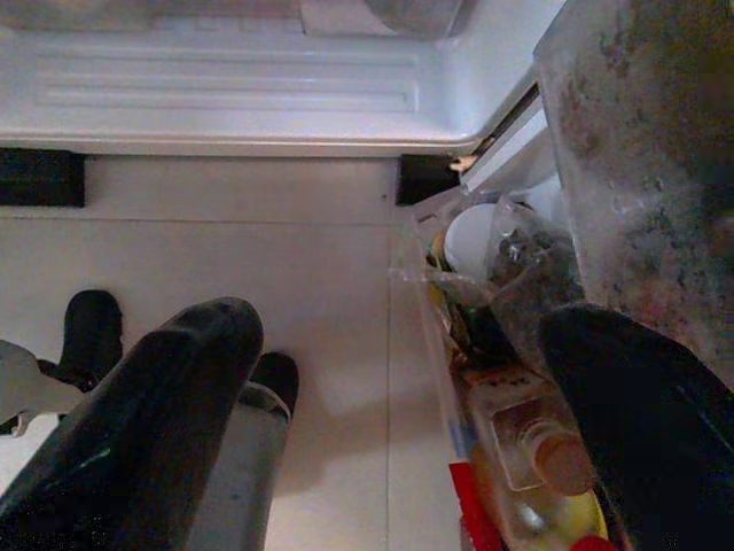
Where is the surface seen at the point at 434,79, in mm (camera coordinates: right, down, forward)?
(76, -218, 531)

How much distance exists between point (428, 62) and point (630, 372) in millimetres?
501

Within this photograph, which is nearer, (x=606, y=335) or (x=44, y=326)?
(x=606, y=335)

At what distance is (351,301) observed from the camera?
61.9cm

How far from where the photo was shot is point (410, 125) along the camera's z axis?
56.5 centimetres

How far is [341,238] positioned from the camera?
0.613 meters

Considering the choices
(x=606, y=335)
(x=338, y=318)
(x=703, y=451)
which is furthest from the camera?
(x=338, y=318)

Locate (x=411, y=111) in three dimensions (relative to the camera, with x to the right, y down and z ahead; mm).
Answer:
(53, -191, 561)

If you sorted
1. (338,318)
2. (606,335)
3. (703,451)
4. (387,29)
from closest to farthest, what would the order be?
(703,451)
(606,335)
(387,29)
(338,318)

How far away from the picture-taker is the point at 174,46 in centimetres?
49.5

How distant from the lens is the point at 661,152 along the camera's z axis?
14.2 centimetres

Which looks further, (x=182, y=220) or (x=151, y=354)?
(x=182, y=220)

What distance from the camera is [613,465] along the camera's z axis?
7.9cm

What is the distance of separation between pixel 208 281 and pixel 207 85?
241 mm

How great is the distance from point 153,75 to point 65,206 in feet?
0.717

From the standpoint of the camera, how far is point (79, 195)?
1.942 ft

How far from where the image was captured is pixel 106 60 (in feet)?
1.631

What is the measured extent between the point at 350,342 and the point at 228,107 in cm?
33.3

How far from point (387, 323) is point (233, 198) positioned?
0.852ft

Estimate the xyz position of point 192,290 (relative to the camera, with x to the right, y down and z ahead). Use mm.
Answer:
(-231, 27, 609)

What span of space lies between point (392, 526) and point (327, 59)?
58.6 cm

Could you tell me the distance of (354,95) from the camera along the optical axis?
56.2 cm

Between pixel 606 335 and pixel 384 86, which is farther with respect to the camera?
pixel 384 86
